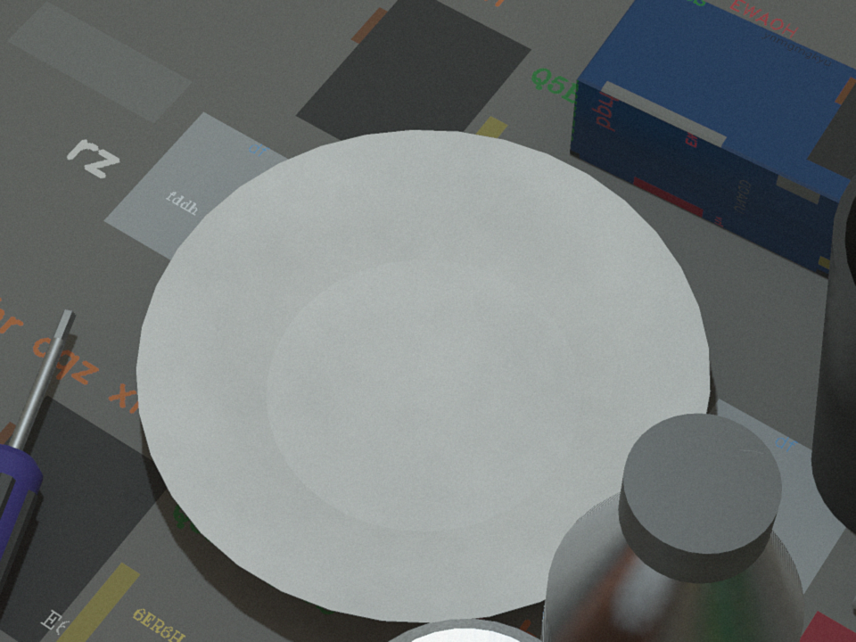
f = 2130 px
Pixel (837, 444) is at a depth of 0.56 meters.
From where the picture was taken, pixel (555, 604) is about 0.44 meters away.
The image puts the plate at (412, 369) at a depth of 0.61 meters.
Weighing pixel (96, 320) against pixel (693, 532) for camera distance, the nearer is pixel (693, 532).
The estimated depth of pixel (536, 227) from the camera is 0.63 meters.
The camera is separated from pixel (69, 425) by 0.61 meters.
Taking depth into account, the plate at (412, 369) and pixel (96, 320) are 0.09 meters apart.
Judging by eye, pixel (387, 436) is 0.60 meters from the camera.
